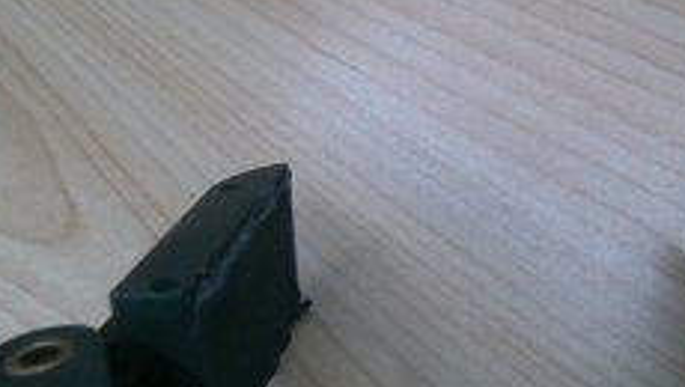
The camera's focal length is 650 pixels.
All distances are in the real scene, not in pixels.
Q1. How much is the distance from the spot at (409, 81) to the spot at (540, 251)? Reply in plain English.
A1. Between the spot at (409, 81) and the spot at (540, 251), the distance is 4.2 centimetres.

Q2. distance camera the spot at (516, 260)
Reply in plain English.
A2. The z-distance from the camera to the spot at (516, 260) is 10.5 centimetres.

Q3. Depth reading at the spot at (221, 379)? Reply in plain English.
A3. In this image, the depth of the spot at (221, 379) is roughly 6.8 centimetres.

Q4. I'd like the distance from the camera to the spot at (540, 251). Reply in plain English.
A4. Seen from the camera, the spot at (540, 251) lies at a depth of 10.5 centimetres.

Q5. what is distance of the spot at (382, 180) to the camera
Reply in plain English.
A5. The distance from the camera to the spot at (382, 180) is 11.5 centimetres.

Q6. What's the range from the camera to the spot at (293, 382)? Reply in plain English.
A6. In this image, the depth of the spot at (293, 382) is roughly 10.2 centimetres.

